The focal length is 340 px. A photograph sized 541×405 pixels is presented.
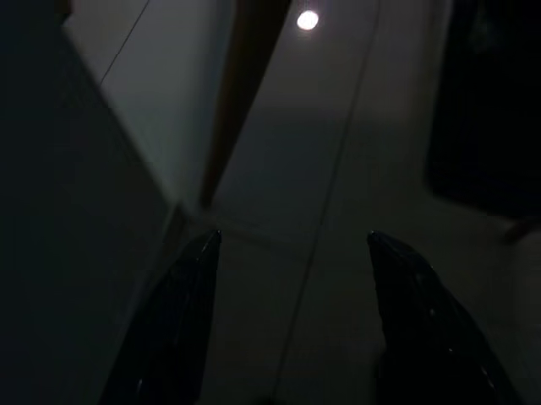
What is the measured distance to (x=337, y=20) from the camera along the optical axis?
0.890 metres

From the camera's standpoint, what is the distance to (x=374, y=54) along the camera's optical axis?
873mm

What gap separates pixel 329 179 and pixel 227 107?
1.321 feet

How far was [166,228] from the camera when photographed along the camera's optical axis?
1.994 feet

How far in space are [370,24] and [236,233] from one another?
66.3 centimetres

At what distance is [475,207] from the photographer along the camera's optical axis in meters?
0.809

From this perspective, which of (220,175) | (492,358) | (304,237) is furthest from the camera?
(304,237)

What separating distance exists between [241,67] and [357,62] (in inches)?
23.55

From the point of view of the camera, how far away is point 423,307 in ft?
0.248

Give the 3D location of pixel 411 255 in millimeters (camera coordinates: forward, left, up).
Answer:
(91, -37, -14)

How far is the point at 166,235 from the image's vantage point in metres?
0.621

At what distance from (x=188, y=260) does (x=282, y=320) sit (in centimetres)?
61.9

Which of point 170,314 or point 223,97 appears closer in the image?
point 170,314

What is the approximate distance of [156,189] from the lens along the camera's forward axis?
517 mm

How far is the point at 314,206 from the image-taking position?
2.463ft

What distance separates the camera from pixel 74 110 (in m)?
0.277

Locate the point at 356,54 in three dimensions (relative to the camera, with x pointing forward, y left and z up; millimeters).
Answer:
(870, -215, 384)

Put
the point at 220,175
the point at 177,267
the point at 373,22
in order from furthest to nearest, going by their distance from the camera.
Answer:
the point at 373,22
the point at 220,175
the point at 177,267

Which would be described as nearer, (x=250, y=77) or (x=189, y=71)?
(x=250, y=77)

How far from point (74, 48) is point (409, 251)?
0.278m

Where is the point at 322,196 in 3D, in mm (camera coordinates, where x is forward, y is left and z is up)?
(761, -111, 14)

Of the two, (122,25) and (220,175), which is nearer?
(220,175)

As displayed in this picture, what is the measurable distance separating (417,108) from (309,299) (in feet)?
1.792
